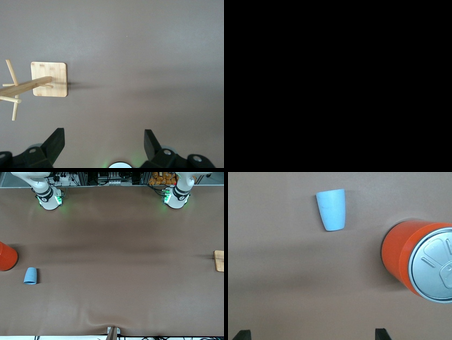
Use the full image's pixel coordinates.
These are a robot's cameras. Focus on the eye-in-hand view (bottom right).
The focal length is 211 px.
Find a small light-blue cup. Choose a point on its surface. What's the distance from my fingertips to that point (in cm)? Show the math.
Where the fingertips would meet: pixel (313, 332), depth ≈ 16.4 cm
Small light-blue cup: pixel (331, 209), depth ≈ 55.3 cm
Ahead = object depth - fingertip depth = 55.3 - 16.4 = 38.9 cm
Right of the fingertips ≈ 2.1 cm
Down from the fingertips ≈ -18.1 cm
Total distance = √(ahead² + right² + down²) = √(38.9² + 2.1² + (-18.1)²) = 43.0 cm
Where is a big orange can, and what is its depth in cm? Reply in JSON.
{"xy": [399, 251], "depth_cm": 48.5}
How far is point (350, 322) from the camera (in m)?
0.684
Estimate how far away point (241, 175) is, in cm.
59.7
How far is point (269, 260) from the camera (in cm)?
64.7
